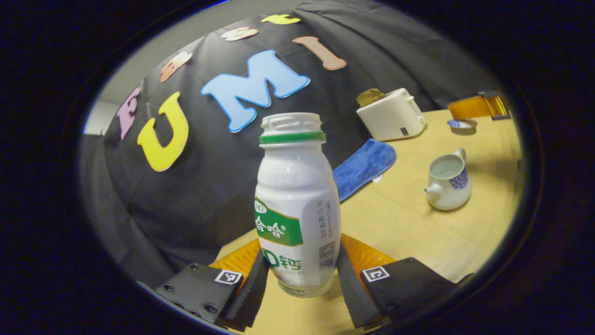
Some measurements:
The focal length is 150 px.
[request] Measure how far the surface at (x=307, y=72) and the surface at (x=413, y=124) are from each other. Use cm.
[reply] 46.9 centimetres
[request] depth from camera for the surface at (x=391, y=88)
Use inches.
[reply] 21.0 inches
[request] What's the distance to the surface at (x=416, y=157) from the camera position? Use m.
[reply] 0.298 metres
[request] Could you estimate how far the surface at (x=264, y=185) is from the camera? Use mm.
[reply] 82 millimetres
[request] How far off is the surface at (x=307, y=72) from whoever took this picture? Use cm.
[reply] 49.6 centimetres
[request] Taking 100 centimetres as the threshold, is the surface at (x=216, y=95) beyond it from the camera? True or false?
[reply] false
